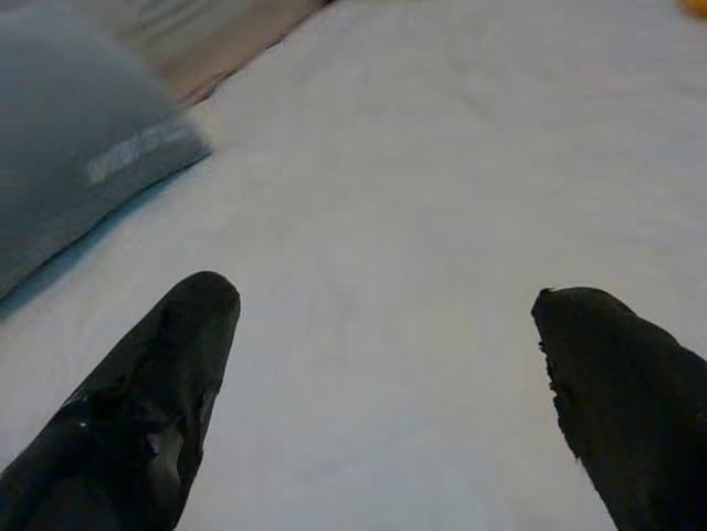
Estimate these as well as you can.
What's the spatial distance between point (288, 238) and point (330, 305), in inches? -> 4.1 in
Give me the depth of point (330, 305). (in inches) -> 14.7 in
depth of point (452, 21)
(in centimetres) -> 85.1 cm
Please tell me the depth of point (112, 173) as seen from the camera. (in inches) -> 18.8 in
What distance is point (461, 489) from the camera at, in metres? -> 0.262 m
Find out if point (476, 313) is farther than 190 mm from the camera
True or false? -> true
